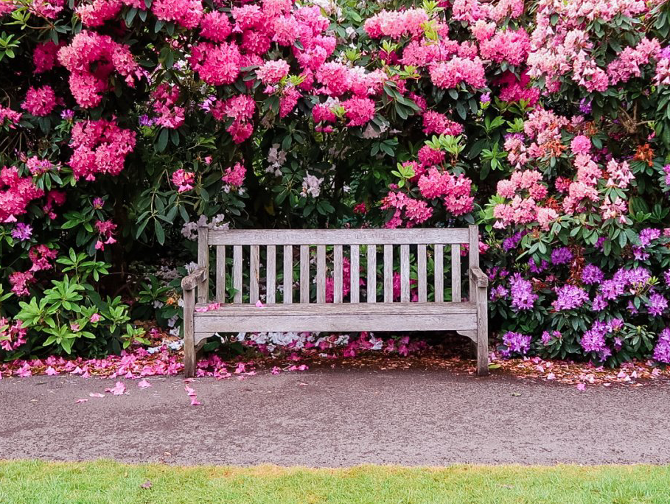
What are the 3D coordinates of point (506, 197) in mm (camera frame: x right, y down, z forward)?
(1084, -352, 5432)

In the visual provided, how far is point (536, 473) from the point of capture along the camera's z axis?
3.68 m

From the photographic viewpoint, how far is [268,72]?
5.01 metres

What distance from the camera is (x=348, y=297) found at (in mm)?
5598

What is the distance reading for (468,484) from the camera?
358cm

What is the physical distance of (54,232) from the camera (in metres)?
5.74

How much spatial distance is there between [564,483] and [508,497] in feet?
0.90

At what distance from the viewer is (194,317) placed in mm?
5136

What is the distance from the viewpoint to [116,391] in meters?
4.92

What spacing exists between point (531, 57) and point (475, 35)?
1.88ft

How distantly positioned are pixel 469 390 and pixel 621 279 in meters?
1.23

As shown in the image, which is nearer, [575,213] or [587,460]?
[587,460]

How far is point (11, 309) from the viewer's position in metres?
5.69

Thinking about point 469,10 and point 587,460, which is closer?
point 587,460

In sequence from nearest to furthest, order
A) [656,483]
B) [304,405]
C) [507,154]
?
[656,483] < [304,405] < [507,154]

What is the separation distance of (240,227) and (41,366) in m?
1.58

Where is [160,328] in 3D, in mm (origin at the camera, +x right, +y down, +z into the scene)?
(-1206, 518, 6018)

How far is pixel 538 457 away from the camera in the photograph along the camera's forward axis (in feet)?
12.9

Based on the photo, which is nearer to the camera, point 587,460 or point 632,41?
point 587,460

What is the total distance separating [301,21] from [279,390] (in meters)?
2.25

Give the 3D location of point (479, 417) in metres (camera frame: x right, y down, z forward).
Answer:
(0.73, 0.83, 4.45)

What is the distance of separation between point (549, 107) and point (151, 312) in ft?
10.1

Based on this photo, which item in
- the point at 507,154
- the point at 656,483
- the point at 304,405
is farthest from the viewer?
the point at 507,154
